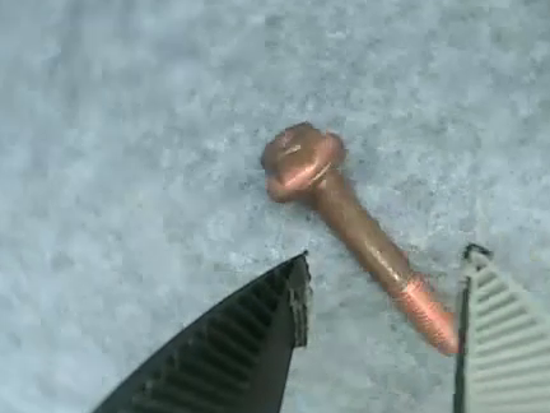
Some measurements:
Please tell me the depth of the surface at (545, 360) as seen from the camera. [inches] 3.5 in.
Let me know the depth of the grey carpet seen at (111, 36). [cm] 13.4 cm.
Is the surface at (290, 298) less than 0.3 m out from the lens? Yes.
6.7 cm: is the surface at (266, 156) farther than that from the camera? Yes.
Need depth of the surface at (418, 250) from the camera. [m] 0.146 m.
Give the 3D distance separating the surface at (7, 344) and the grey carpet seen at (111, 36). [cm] 10.1 cm.
